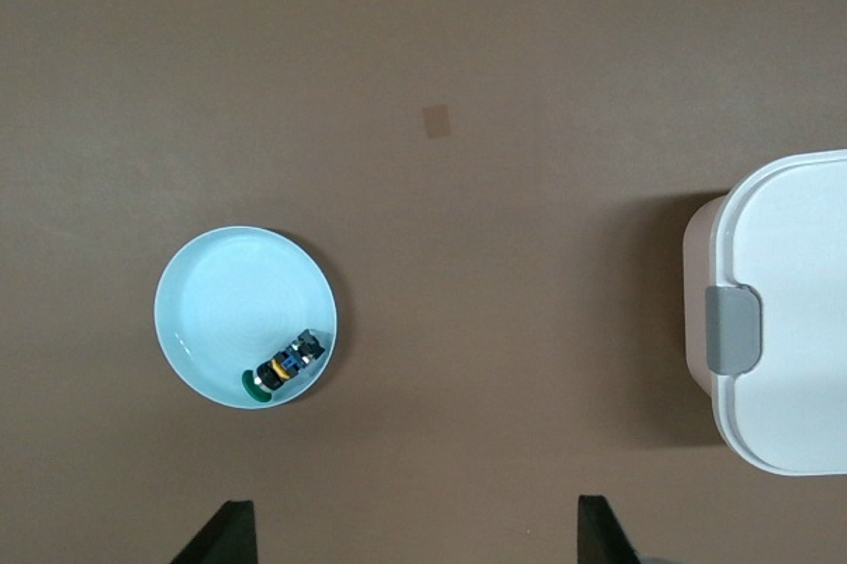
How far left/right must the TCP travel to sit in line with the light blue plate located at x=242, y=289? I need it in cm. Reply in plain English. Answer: Measured left/right from the fingertips, the light blue plate located at x=242, y=289 sits 20.5 centimeters left.
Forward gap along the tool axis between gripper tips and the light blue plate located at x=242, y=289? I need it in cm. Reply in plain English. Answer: The forward distance from the fingertips along the approach axis to the light blue plate located at x=242, y=289 is 39.2 centimeters.
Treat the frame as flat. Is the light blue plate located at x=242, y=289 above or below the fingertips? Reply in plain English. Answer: The light blue plate located at x=242, y=289 appears above the fingertips in the frame.
